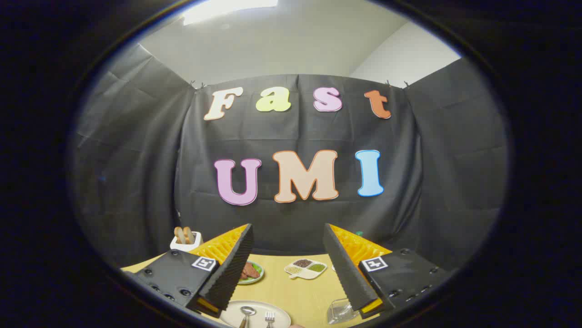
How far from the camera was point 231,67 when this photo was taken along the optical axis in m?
1.562

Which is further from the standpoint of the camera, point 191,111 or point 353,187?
point 191,111

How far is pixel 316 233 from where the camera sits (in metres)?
0.764

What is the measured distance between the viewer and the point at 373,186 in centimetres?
79.6

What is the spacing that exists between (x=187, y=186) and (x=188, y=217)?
246mm

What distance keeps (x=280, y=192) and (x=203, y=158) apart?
0.576 m

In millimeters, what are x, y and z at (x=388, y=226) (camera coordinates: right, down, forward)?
(597, 405, 736)

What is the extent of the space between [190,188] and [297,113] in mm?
926

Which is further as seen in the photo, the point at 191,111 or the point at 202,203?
the point at 191,111

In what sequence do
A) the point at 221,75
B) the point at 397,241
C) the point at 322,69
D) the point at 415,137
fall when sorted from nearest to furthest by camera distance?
the point at 397,241, the point at 415,137, the point at 221,75, the point at 322,69

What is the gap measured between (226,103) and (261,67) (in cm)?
137.9

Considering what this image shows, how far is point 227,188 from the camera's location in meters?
0.826

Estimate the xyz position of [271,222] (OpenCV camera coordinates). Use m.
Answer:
(-0.128, 0.342, 0.785)

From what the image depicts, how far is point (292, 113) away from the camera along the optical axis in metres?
0.924

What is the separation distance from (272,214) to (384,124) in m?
1.010

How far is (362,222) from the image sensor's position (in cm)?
75.7

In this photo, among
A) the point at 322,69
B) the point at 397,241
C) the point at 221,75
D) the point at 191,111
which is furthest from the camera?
the point at 322,69

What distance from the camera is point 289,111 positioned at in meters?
0.929

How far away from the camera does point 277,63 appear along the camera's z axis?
67.17 inches

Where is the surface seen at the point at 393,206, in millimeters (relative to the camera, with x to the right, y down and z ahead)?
(618, 257, 753)

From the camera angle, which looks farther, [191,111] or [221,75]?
[221,75]

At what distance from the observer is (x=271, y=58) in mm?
1612

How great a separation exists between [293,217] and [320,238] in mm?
210
